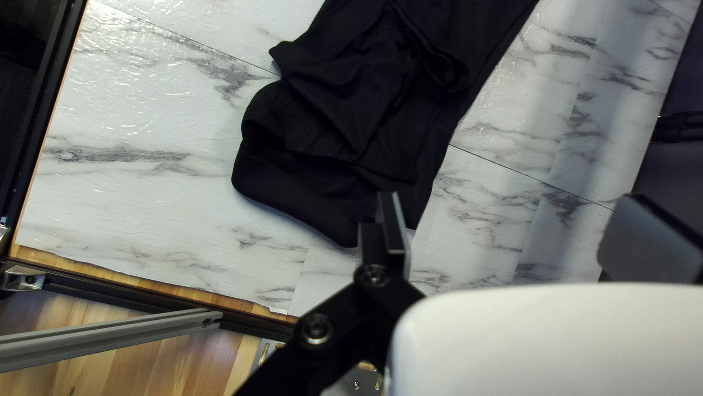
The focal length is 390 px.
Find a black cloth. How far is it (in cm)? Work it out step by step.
Location: (389, 63)
Opposite edges: (285, 41), (453, 131)
Apparent size = √((453 − 285)² + (131 − 41)²) = 191 px
True size ≈ 23.5 cm
Distance = focal length × true size ÷ apparent size = 390 × 23.5 ÷ 191 = 48.0 cm
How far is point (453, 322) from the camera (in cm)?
7.1
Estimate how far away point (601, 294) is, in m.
0.075
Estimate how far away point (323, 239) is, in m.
0.490
